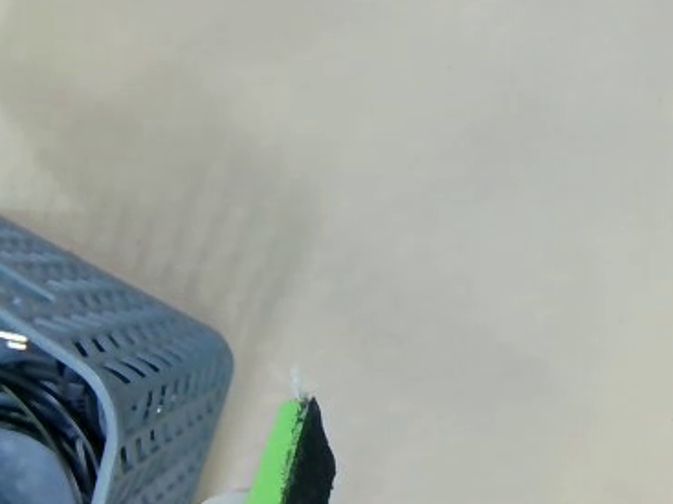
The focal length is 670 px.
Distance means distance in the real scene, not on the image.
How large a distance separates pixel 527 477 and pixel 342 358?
0.348 feet

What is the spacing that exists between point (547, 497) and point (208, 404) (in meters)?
0.17

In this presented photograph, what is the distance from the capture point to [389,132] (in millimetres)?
307

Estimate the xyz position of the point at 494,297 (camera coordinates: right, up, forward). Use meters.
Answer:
(0.072, -0.021, 0.297)

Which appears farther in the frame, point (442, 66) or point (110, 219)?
point (110, 219)

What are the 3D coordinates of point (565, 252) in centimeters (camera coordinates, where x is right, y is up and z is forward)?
(10.4, 0.0, 28.9)

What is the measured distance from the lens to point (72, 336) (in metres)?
0.23

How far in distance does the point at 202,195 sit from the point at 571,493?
23.3 cm

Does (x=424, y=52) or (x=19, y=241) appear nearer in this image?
(x=424, y=52)

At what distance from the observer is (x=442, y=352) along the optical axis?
30.3 cm

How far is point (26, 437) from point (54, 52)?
0.22m

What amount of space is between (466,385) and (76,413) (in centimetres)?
20.4

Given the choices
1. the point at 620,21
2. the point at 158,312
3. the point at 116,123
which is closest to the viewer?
the point at 620,21

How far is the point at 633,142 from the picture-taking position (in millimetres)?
280

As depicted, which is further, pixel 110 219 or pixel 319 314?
pixel 110 219

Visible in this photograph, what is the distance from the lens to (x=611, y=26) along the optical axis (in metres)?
0.28

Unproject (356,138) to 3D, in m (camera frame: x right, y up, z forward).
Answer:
(0.009, 0.054, 0.310)

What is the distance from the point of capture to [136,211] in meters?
0.34

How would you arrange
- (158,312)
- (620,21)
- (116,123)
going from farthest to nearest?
(116,123) → (158,312) → (620,21)

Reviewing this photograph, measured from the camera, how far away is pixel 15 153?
359mm

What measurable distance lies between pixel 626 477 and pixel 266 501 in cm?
24.1

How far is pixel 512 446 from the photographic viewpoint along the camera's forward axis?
0.974 ft

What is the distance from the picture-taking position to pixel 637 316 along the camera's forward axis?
28.2 centimetres
